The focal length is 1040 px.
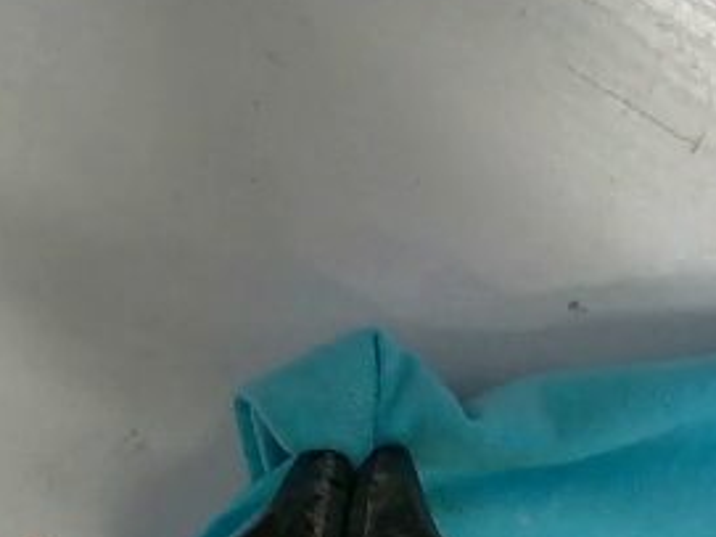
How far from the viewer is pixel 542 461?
0.523ft

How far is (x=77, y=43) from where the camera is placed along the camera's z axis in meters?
0.154

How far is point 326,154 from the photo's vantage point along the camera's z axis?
15.4 centimetres

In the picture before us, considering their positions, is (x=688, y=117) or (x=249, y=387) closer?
(x=688, y=117)

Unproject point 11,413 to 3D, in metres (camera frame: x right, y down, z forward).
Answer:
(-0.057, 0.024, 0.173)

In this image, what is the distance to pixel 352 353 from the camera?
161mm

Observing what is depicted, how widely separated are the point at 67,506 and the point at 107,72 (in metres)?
0.074

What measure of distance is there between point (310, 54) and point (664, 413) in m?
0.074

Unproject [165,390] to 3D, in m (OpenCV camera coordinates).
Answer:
(-0.031, 0.020, 0.168)

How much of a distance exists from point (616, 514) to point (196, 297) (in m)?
0.075

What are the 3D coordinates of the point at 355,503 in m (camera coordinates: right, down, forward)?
(0.000, 0.027, 0.119)

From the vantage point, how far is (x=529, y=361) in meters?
0.159

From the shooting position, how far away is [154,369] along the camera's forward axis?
16.7 centimetres

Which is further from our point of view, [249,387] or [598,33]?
[249,387]

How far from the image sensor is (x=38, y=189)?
0.161m

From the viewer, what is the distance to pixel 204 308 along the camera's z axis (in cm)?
16.3

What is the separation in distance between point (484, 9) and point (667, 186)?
3.6 cm

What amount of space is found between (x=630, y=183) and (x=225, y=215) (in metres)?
0.060

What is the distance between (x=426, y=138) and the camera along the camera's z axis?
0.496ft

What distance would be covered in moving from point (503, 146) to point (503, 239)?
0.045 ft
